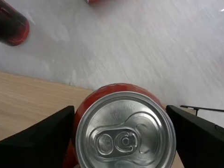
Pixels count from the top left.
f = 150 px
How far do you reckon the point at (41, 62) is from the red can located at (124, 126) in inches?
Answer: Best guess: 9.7 inches.
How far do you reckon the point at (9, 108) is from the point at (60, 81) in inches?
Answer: Best guess: 3.6 inches.
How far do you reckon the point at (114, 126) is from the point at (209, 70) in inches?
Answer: Best guess: 8.6 inches.
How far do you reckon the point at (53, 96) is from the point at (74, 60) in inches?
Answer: Best guess: 3.1 inches.
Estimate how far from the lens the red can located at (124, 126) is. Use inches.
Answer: Roughly 3.1 inches.
